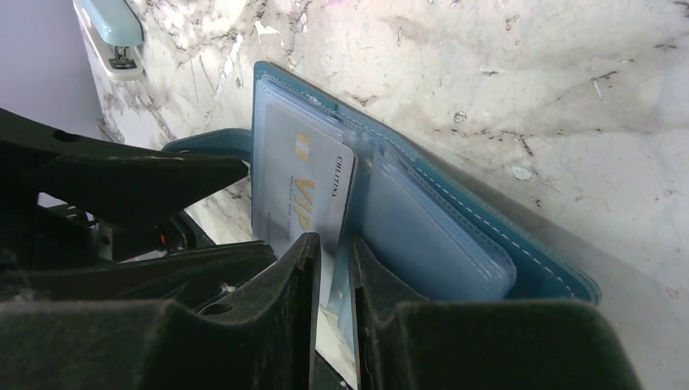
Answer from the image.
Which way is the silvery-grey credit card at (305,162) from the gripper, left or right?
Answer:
left
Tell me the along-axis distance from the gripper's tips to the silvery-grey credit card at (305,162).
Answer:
2.4 cm
